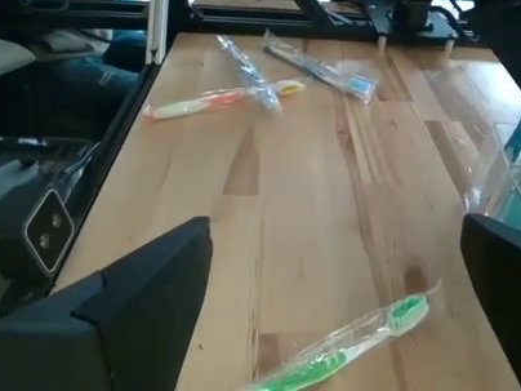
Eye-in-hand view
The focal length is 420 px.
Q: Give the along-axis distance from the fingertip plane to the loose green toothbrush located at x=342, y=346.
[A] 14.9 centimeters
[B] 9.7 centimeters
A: [B]
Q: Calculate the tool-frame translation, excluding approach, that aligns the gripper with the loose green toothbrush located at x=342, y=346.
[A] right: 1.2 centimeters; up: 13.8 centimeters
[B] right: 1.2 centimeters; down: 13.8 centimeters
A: [B]
